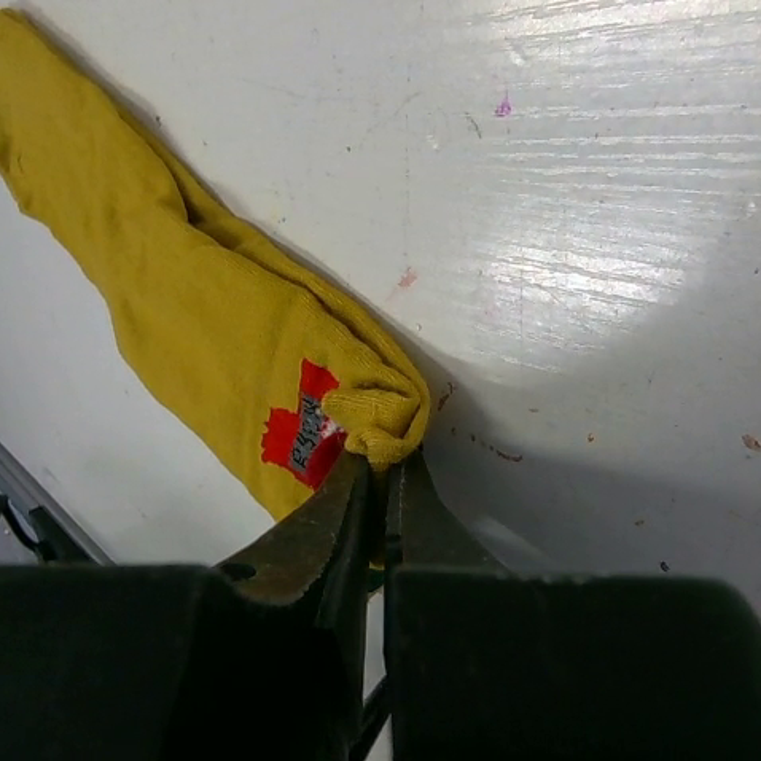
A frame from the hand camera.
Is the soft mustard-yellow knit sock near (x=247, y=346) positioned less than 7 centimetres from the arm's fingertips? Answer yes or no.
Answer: yes
